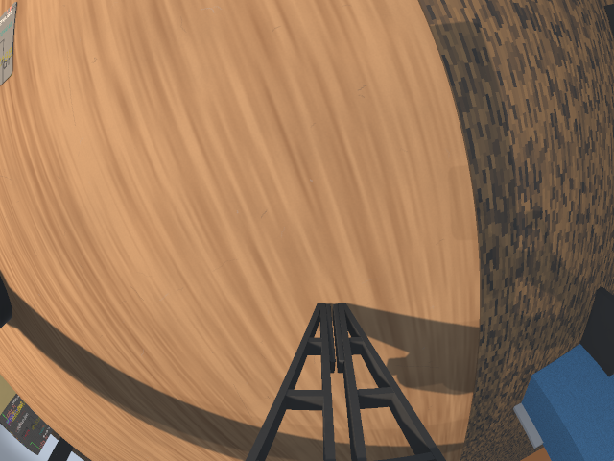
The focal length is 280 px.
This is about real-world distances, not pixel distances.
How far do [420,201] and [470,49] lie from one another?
838 mm

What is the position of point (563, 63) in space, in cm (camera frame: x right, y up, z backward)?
(93.1, 60.4, -56.7)

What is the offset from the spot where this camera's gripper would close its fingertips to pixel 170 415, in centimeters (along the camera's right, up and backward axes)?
(-12.0, -11.0, -4.5)

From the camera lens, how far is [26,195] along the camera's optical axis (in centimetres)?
10.3

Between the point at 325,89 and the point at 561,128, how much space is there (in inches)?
44.27

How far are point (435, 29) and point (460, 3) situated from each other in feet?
0.493

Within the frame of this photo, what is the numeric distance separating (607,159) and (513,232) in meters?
0.682

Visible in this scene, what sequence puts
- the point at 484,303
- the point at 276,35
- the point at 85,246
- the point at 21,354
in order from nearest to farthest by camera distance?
the point at 276,35 → the point at 85,246 → the point at 21,354 → the point at 484,303

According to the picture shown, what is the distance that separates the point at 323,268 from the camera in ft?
0.382

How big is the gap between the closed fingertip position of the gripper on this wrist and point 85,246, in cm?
13.1

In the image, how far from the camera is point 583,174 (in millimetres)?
714

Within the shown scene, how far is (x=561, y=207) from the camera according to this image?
76.9cm

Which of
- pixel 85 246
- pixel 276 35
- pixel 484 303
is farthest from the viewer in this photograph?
pixel 484 303

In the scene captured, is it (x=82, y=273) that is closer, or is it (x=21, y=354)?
(x=82, y=273)

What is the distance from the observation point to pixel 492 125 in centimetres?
68.0

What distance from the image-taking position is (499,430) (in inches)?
56.09

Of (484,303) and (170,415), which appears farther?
(484,303)

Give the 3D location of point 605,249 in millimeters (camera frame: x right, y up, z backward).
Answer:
(1549, -97, -839)

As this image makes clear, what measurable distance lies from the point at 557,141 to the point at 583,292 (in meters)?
0.899

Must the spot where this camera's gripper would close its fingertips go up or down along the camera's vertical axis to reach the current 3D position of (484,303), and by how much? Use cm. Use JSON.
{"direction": "down", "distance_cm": 24.9}

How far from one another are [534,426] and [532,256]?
4.416 ft

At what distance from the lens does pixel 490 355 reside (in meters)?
1.041

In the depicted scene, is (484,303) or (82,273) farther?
(484,303)

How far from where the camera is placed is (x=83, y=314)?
132mm

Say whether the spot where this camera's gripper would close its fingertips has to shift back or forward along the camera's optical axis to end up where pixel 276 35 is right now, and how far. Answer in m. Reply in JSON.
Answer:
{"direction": "back", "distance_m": 0.041}

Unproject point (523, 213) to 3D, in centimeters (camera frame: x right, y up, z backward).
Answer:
(77.0, 6.0, -78.2)

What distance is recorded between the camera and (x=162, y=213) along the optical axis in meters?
0.108
